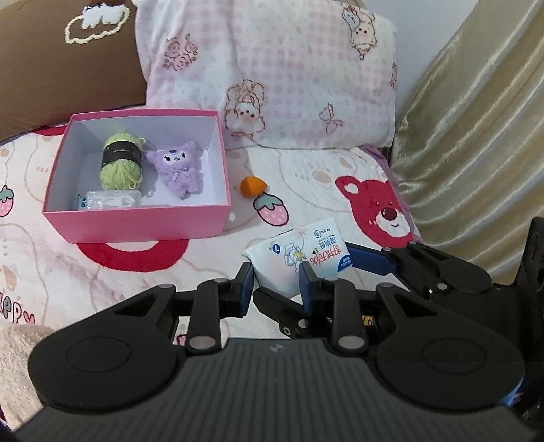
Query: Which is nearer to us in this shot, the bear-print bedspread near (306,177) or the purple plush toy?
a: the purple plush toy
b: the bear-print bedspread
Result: a: the purple plush toy
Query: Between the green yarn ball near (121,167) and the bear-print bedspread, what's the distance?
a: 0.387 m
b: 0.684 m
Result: a: 0.387 m
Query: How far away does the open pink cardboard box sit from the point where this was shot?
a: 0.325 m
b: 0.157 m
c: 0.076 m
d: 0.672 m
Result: a: 0.325 m
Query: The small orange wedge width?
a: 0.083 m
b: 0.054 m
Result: b: 0.054 m
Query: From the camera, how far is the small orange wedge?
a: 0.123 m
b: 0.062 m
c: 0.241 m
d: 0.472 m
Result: d: 0.472 m
